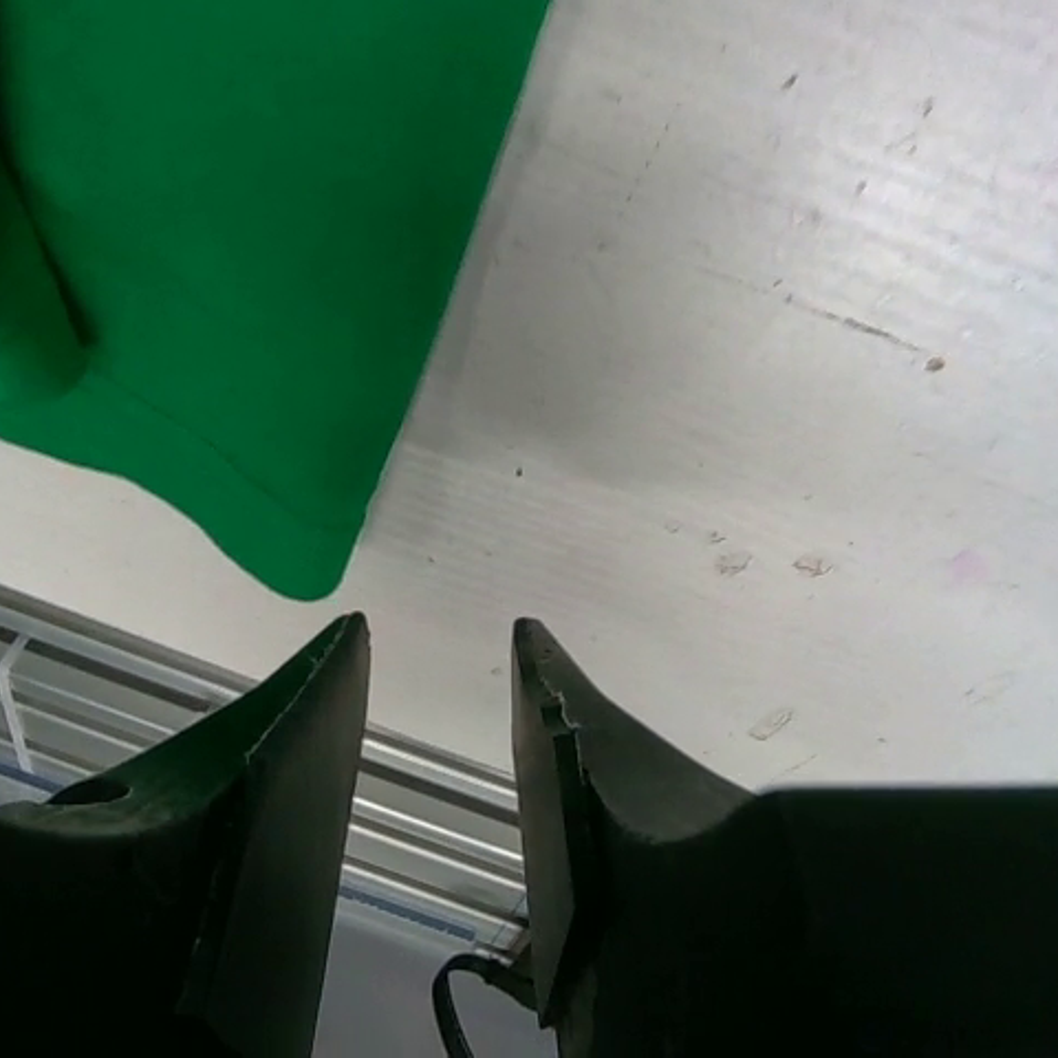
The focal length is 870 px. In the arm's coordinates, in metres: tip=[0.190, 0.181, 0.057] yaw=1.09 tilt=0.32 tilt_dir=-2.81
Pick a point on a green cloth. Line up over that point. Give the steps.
Green cloth: at (148, 236)
Spot straight below the gripper: (493, 497)
Error right in the picture ≈ -0.062 m
Error up in the picture ≈ 0.052 m
Picture right, in the arm's axes = (cos(yaw), sin(yaw)) = (cos(1.09), sin(1.09)) = (0.462, 0.887)
Picture up, in the arm's axes = (-sin(yaw), cos(yaw)) = (-0.887, 0.462)
Move = error right × picture right + error up × picture up = -0.062 × (0.462, 0.887) + 0.052 × (-0.887, 0.462) = (-0.075, -0.031) m
Goal = tip + move = (0.190, 0.181) + (-0.075, -0.031) = (0.115, 0.150) m
Length of the move = √((-0.075)² + (-0.031)²) = 0.081 m
Lined up already (within 0.02 m)? 0.081 ≥ 0.02, so no
